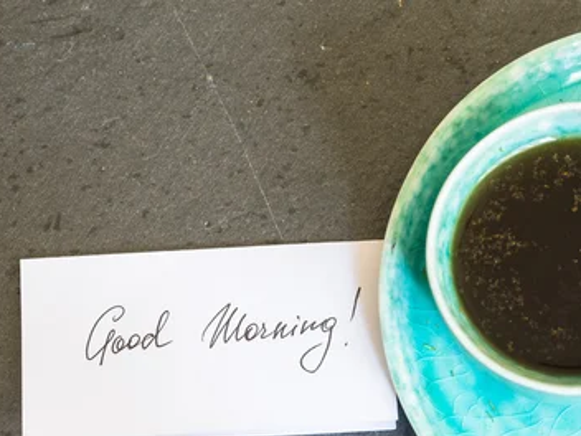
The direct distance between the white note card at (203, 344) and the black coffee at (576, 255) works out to 12.6 cm.
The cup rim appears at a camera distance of 34.1 cm.
